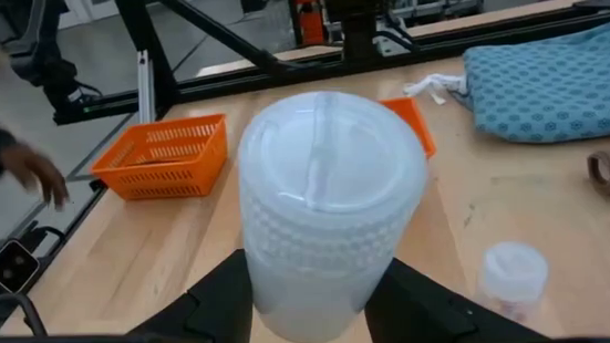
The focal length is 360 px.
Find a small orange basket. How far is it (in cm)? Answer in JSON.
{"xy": [182, 139], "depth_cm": 49.5}
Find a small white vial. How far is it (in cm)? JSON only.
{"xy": [514, 271], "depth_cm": 19.6}
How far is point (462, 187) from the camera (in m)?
0.335
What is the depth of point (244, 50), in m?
0.598
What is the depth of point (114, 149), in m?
0.467
